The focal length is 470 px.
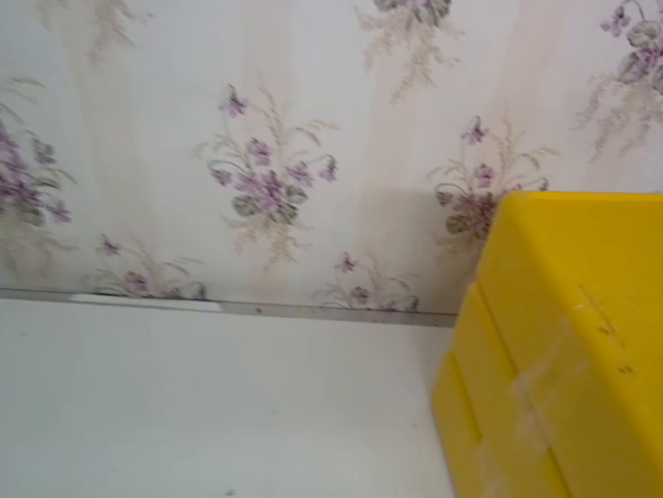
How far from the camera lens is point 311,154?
1.395 ft

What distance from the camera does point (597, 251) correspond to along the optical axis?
0.266 meters

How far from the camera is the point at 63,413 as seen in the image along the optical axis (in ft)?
1.363

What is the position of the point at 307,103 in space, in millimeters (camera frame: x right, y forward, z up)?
(-16, 398, 109)

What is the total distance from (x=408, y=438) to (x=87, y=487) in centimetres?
25.3

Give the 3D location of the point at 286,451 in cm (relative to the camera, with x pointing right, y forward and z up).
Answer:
(-3.5, 39.7, -16.0)

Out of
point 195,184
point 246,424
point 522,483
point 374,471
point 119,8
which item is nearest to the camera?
point 522,483

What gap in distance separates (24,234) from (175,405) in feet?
0.681

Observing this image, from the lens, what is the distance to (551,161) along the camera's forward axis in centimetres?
42.3

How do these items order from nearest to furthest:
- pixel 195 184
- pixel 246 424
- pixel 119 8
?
pixel 119 8, pixel 246 424, pixel 195 184

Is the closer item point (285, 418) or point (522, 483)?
point (522, 483)

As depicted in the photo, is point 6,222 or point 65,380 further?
point 6,222

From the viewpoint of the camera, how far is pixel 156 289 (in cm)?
52.2

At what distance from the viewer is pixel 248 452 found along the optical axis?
1.298 ft

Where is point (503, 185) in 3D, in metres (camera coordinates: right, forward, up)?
(0.166, 0.440, 0.056)

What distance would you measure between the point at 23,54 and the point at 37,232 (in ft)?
0.525

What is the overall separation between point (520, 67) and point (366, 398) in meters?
0.301

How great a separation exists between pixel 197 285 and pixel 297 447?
202 mm

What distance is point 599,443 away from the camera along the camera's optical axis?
0.674 feet

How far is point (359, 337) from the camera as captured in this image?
0.490 metres

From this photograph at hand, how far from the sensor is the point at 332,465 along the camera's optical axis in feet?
1.278

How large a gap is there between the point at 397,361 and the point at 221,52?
0.981 ft

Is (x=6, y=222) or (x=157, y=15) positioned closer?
(x=157, y=15)
